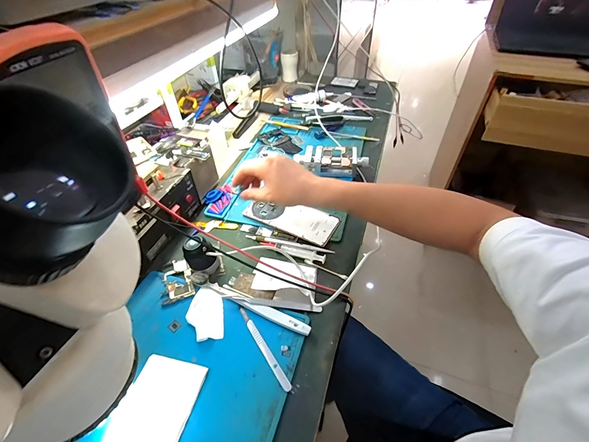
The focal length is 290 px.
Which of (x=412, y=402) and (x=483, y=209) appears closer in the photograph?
(x=483, y=209)

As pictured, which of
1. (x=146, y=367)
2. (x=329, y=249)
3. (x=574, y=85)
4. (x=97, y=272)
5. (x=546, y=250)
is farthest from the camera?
(x=574, y=85)

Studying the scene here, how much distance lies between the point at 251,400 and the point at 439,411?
13.66 inches

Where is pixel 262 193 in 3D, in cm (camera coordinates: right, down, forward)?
(-4.8, -4.2, 44.7)

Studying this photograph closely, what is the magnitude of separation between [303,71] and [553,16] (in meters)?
0.991

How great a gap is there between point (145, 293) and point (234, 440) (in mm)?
227

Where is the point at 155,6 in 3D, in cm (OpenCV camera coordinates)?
(-18.0, -27.7, 38.1)

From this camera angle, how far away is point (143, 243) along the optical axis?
41.6 centimetres

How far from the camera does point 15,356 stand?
5.57 inches

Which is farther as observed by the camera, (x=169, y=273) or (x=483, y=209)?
(x=169, y=273)

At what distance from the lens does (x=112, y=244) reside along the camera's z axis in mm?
147

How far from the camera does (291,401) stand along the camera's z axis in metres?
0.320

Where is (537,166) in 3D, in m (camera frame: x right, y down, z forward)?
(1.096, -0.245, 1.328)

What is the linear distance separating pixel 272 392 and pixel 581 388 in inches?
10.47

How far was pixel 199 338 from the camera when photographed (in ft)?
1.199

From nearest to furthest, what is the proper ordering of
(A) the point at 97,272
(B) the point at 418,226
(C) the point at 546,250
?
(A) the point at 97,272, (C) the point at 546,250, (B) the point at 418,226

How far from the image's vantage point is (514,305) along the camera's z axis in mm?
306

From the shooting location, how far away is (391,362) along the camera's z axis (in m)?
0.560

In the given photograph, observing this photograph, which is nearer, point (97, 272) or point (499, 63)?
point (97, 272)

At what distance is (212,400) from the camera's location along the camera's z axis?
324mm

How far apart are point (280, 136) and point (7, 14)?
1.646ft

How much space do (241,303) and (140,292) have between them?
0.151 meters

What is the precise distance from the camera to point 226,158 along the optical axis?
68.0 centimetres
